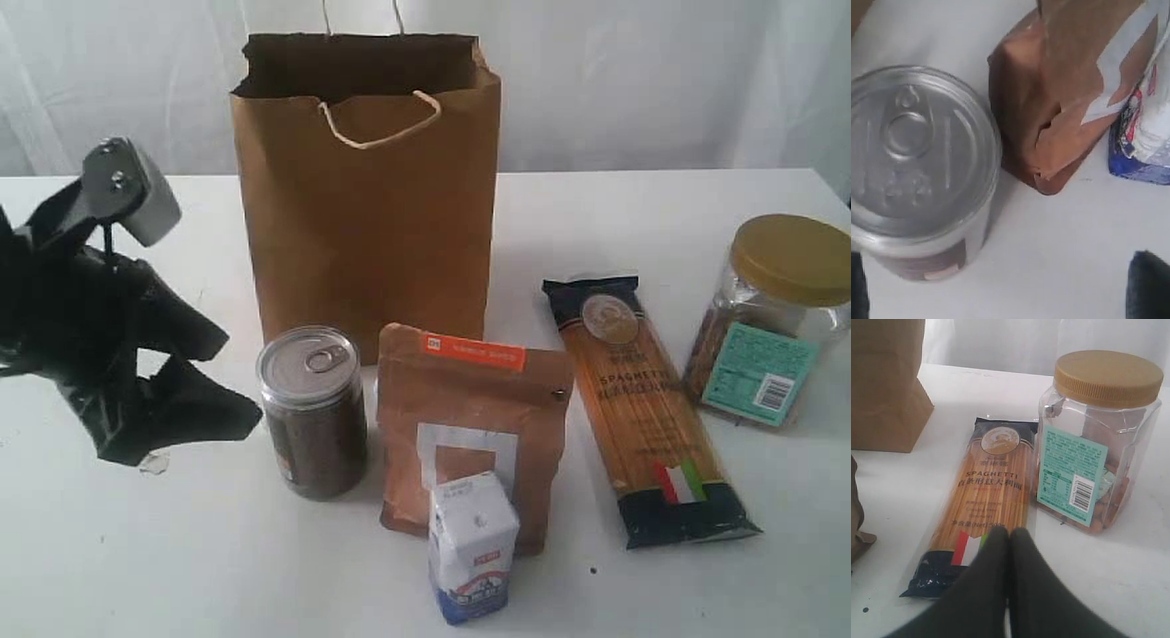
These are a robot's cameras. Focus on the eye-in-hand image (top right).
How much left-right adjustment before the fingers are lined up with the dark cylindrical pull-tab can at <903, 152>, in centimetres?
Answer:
Left by 3.7 centimetres
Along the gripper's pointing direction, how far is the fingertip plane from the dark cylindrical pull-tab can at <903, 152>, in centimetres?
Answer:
6.9 centimetres
